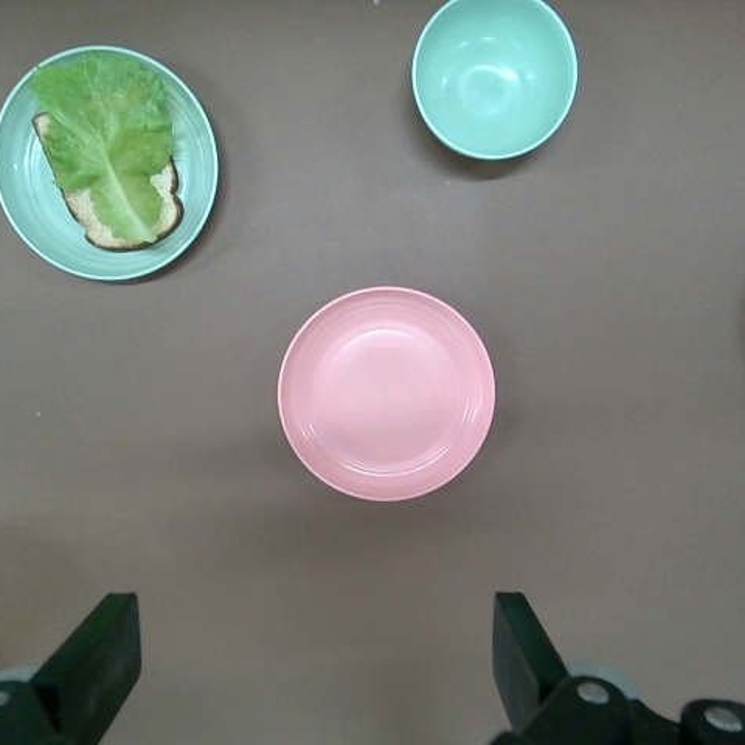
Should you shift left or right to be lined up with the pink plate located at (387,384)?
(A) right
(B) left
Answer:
A
